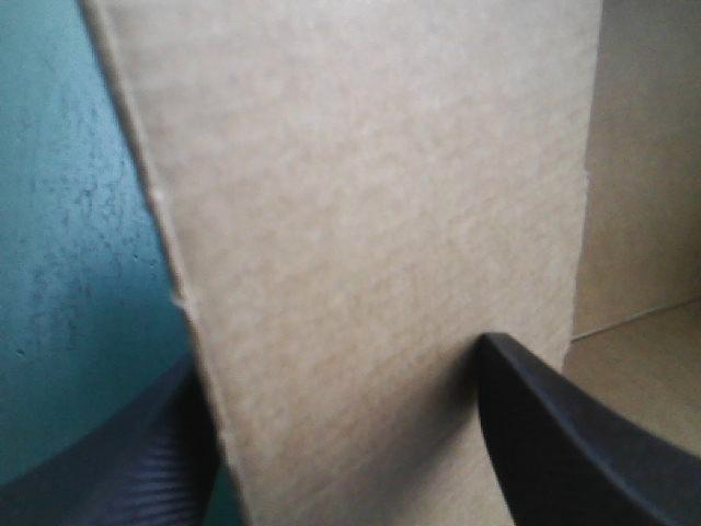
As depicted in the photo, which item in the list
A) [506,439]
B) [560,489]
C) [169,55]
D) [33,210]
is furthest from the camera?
[33,210]

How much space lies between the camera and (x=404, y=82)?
0.084 m

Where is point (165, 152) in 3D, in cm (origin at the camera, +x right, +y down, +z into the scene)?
(-2.0, -0.9, 6.2)

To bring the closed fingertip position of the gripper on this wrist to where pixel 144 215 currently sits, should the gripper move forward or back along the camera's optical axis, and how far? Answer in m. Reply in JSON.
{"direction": "forward", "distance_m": 0.211}

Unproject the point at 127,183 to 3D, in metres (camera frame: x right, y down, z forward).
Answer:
(-0.133, -0.032, 0.331)

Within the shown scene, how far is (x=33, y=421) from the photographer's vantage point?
282mm

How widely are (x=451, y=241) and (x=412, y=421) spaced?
38 mm

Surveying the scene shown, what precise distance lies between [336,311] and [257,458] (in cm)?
2.5

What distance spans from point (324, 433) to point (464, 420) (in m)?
0.046

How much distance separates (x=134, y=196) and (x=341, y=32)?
287 millimetres

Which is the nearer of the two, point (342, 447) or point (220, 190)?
point (220, 190)

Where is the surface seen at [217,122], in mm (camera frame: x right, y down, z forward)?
(-15, -14, 65)

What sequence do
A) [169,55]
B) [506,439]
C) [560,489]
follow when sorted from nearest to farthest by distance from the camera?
[169,55] → [560,489] → [506,439]

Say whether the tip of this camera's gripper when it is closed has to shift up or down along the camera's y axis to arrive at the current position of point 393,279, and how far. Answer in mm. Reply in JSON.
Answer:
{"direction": "up", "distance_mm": 24}

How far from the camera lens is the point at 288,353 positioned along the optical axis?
82mm

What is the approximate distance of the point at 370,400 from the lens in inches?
3.91

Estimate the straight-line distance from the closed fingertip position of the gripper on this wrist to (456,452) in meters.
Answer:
0.032

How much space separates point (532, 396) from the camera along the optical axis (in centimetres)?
9.0

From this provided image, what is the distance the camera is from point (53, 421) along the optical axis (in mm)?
286

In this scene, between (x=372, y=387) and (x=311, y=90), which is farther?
(x=372, y=387)

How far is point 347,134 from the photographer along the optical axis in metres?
0.080

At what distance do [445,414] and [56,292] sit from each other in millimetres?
256

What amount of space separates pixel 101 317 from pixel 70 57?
6.30 inches

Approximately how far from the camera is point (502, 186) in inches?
4.34

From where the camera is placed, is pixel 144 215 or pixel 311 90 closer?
pixel 311 90

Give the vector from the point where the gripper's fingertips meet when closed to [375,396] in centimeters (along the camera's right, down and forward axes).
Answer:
(0.4, -0.2, -2.0)

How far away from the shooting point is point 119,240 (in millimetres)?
321
